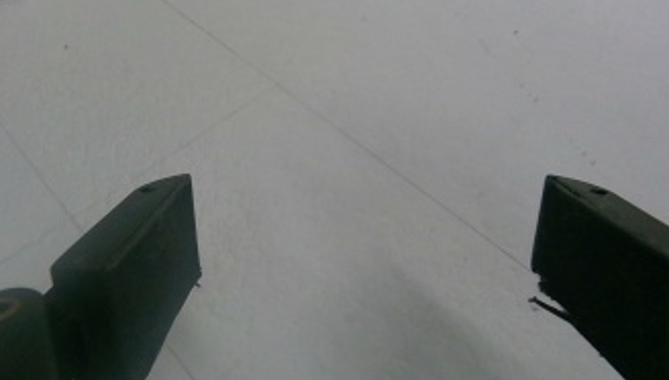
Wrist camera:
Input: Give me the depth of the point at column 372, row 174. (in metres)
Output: It's 0.165 m away.
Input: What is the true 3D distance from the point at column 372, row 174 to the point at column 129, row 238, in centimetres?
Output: ~10.5 cm
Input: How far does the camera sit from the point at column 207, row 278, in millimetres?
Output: Roughly 140 mm from the viewpoint.
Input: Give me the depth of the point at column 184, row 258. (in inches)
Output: Maybe 3.6 in.
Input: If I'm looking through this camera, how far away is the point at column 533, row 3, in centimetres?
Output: Depth: 22.9 cm.
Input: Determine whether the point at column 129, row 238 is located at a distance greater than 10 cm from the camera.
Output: No
